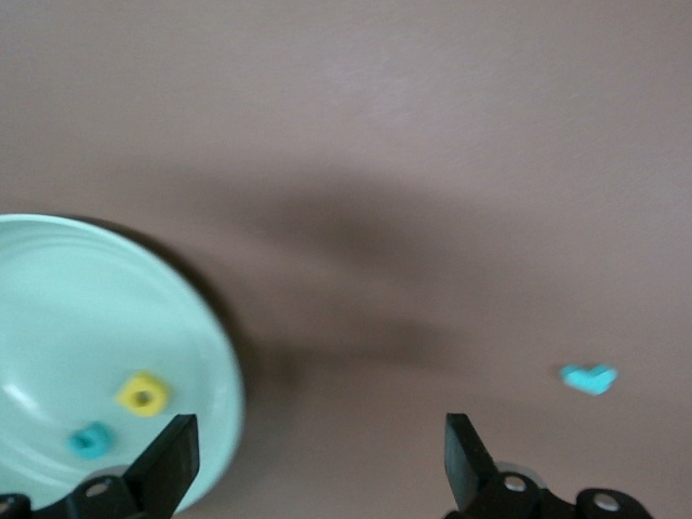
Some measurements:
Lining up the fingers on the green plate near column 65, row 314 means moving them 155 mm to the left and 26 mm up.
The forward offset of the green plate near column 65, row 314 from the gripper's fingertips along the gripper's axis is 79 mm.
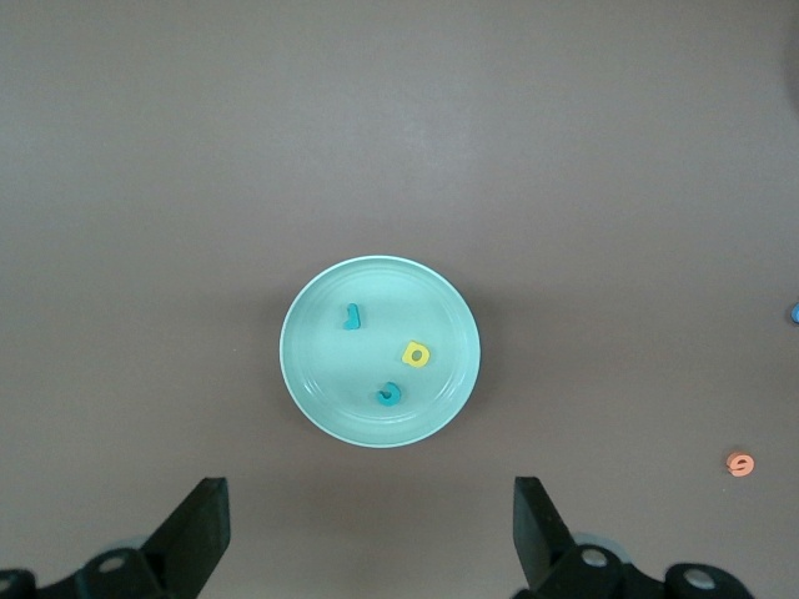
The forward offset of the green plate near column 325, row 374 from the gripper's fingertips along the gripper's axis is 334 mm.
